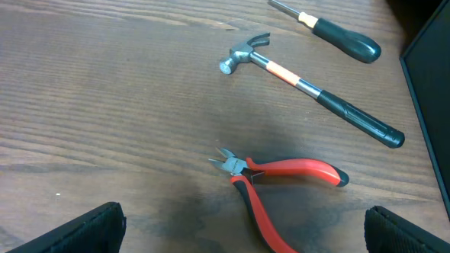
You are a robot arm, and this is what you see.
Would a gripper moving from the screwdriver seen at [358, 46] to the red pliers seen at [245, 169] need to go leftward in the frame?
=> Yes.
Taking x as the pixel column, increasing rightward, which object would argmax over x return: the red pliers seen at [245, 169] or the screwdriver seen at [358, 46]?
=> The screwdriver.
